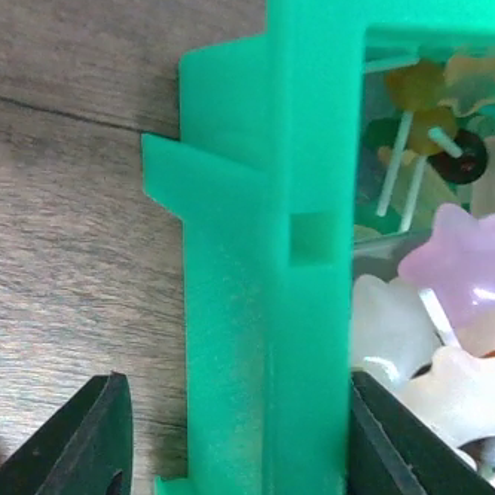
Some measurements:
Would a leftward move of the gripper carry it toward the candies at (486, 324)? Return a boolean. False
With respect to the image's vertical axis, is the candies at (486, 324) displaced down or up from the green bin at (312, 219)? Down.
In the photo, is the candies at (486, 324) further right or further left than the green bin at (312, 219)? Right.
